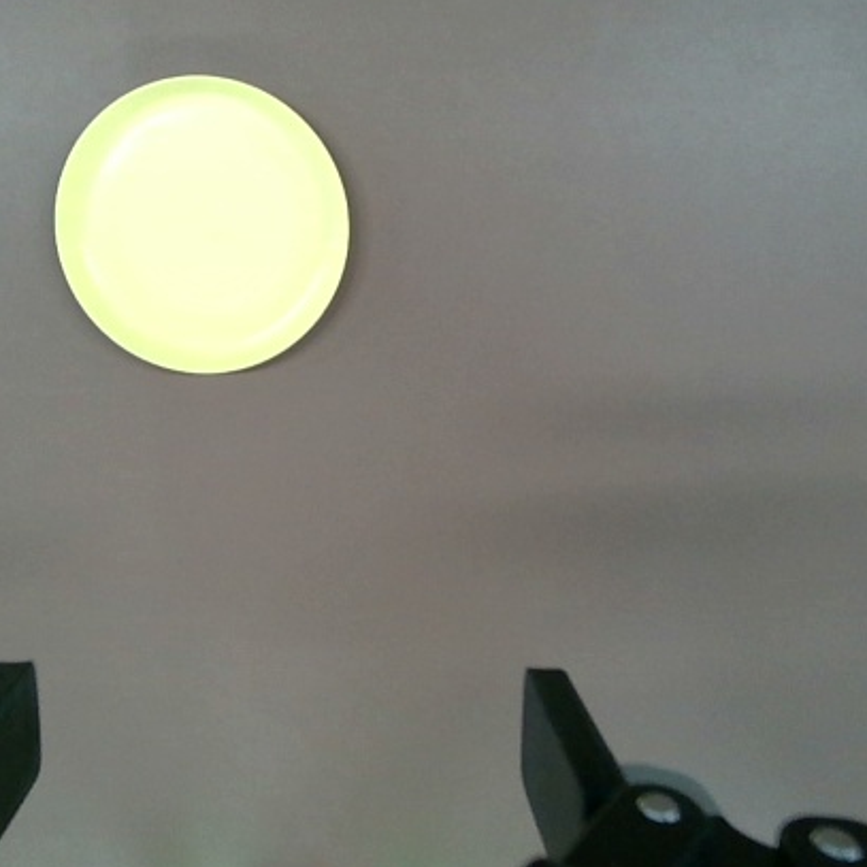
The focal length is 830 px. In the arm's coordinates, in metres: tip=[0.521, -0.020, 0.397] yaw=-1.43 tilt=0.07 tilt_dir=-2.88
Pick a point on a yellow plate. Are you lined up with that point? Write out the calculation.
Yellow plate: pixel (199, 203)
Spot straight below the gripper: (317, 367)
Offset right in the picture ≈ -0.073 m
Offset up in the picture ≈ 0.109 m
Picture right, in the arm's axes = (cos(yaw), sin(yaw)) = (cos(-1.43), sin(-1.43)) = (0.140, -0.990)
Picture up, in the arm's axes = (-sin(yaw), cos(yaw)) = (0.990, 0.140)
Move = offset right · picture right + offset up · picture up = -0.073 · (0.140, -0.990) + 0.109 · (0.990, 0.140) = (0.098, 0.088) m
Goal = tip + move = (0.521, -0.020) + (0.098, 0.088) = (0.619, 0.068) m
Distance to move = √(0.098² + 0.088²) = 0.132 m
Lined up (within 0.02 m)? 0.132 ≥ 0.02, so no
